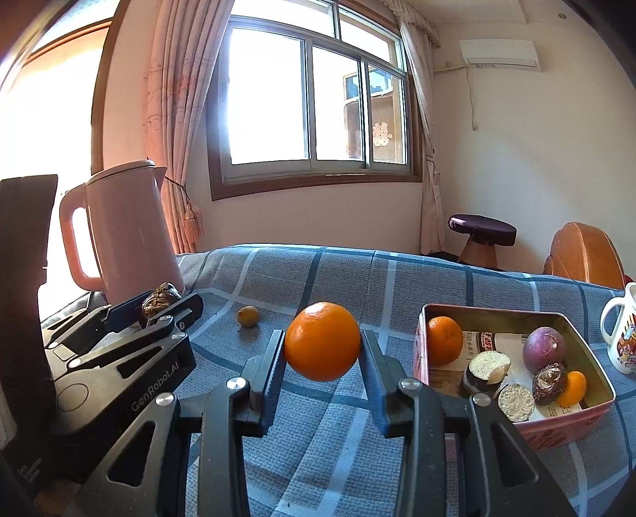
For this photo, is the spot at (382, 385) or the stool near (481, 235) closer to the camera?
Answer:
the spot at (382, 385)
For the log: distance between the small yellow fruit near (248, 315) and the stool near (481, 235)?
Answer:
72.5 inches
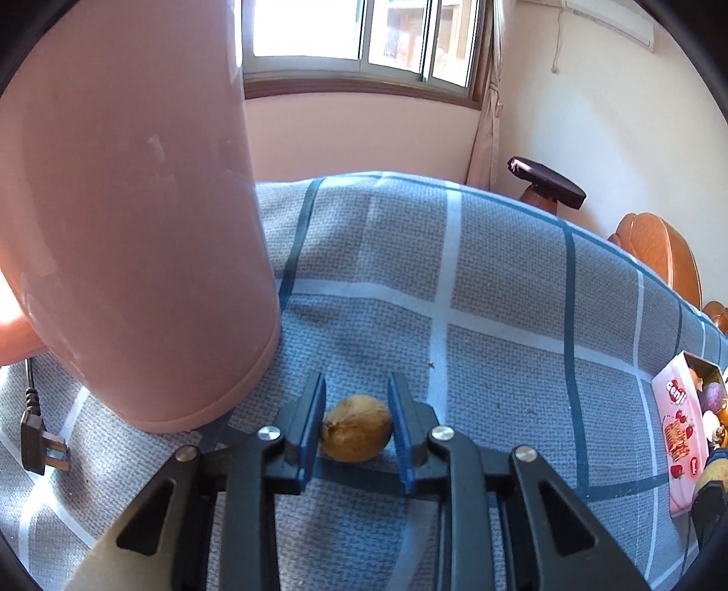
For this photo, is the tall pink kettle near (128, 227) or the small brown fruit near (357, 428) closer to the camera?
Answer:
the tall pink kettle
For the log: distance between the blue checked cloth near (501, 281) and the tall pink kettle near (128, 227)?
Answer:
7.6 inches
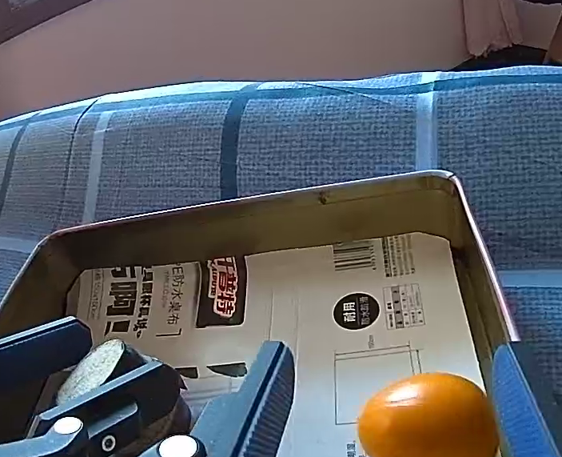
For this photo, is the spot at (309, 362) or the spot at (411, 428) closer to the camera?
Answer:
the spot at (411, 428)
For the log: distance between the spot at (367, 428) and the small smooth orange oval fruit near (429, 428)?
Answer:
0.7 inches
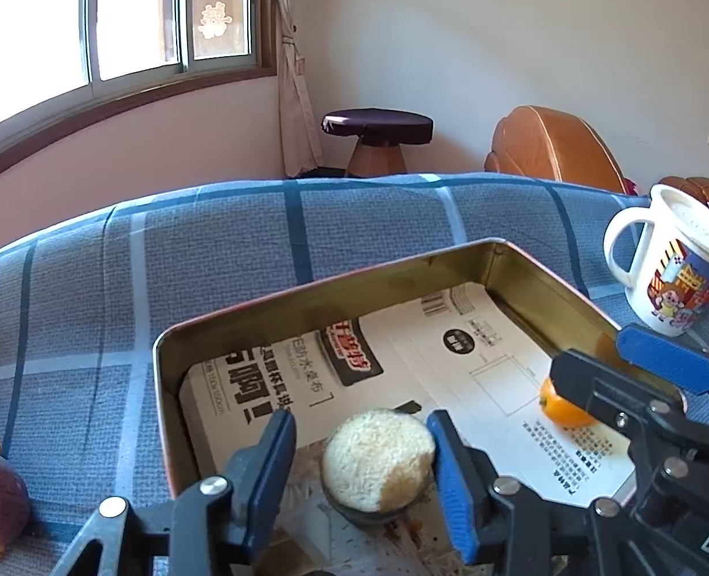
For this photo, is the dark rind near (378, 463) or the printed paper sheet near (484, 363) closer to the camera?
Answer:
the dark rind
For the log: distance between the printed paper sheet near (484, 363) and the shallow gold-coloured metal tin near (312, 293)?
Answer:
3.9 inches
